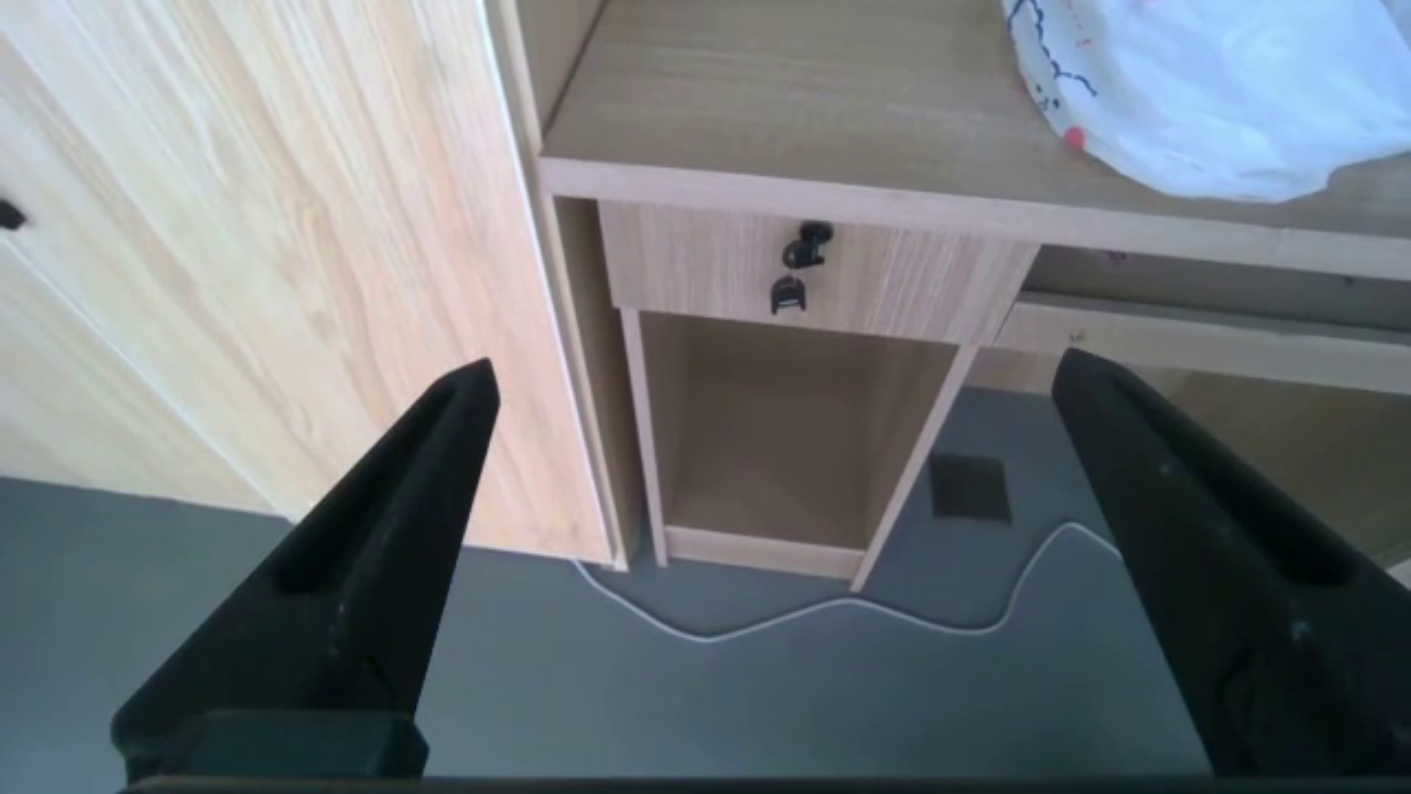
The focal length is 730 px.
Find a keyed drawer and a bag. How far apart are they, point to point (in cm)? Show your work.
Keyed drawer: pixel (905, 283), depth: about 48.6 cm
Bag: pixel (1226, 98), depth: about 35.5 cm
Difference in the image plane: about 14.0 cm
Depth difference = 48.6 - 35.5 = 13.1 cm
Straight-line distance = sqrt(difference in the image plane^2 + depth difference^2) = sqrt(14.0^2 + 13.1^2) = 19.2 cm
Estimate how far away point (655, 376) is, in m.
0.68
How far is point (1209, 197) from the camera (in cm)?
41.1
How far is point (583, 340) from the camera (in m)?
0.57
